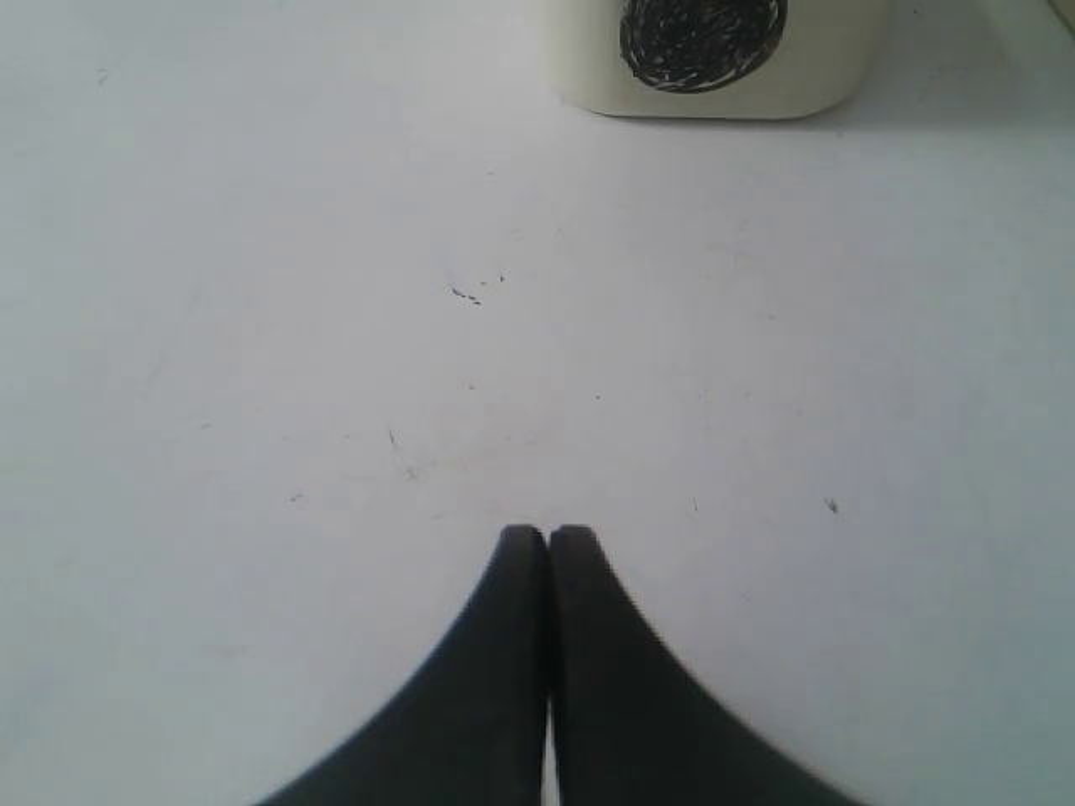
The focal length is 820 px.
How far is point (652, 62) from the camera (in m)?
0.33
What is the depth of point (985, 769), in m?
0.18
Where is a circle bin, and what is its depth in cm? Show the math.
Position in the image: (839, 68)
Edge pixels: (548, 60), (870, 60)
Size in the image = 870 - 548 = 322 px
Real size ≈ 13.2 cm
Distance from the camera = focal length · real size / size in the image = 820 · 13.2 / 322 = 33.6 cm
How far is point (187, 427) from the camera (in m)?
0.25
